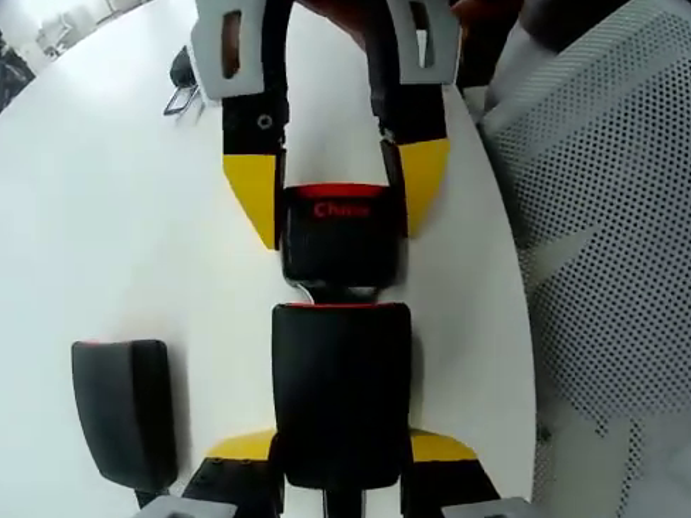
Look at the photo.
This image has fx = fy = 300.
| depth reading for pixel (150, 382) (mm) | 103 |
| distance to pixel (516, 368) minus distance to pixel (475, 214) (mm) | -25 |
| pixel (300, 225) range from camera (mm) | 121 |
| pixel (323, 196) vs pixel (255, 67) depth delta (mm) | 34 |
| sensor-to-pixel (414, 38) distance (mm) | 86 |
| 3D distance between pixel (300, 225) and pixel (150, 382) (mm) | 96 |
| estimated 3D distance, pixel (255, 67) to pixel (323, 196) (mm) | 59 |
